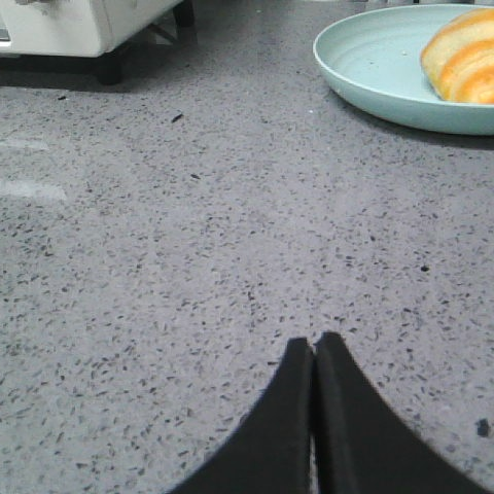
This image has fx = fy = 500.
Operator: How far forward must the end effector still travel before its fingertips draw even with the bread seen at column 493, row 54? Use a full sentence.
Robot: Along the gripper's pointing direction, the bread seen at column 493, row 54 lies ahead of the fingertips by 0.202 m.
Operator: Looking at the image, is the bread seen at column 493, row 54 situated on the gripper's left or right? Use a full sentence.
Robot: To center on the bread seen at column 493, row 54, the arm must translate right.
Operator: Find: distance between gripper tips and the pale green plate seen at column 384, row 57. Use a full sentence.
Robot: Right now, the pale green plate seen at column 384, row 57 is 0.323 m from the gripper tips.
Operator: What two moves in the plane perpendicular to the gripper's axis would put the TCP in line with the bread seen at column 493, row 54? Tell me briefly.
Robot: You'd move 0.101 m right and 0.067 m up.
